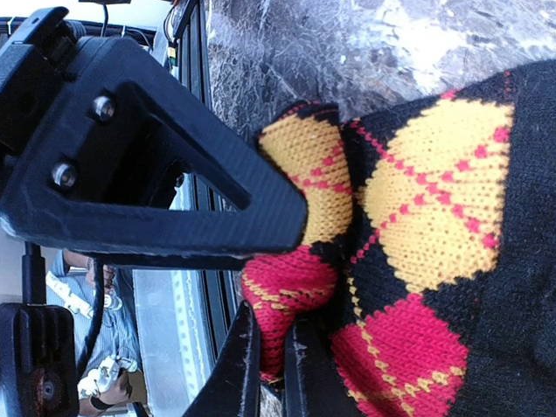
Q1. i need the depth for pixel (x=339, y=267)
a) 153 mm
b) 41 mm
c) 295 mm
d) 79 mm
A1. d

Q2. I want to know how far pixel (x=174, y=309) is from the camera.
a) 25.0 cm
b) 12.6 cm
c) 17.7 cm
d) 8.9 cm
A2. a

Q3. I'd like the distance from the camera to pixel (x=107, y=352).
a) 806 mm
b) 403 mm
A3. a

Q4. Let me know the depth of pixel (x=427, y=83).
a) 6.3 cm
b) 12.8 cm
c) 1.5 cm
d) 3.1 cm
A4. a

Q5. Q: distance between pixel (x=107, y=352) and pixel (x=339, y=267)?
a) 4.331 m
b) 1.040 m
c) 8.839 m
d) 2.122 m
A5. b

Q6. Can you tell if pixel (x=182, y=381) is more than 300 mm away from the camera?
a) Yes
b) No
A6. b

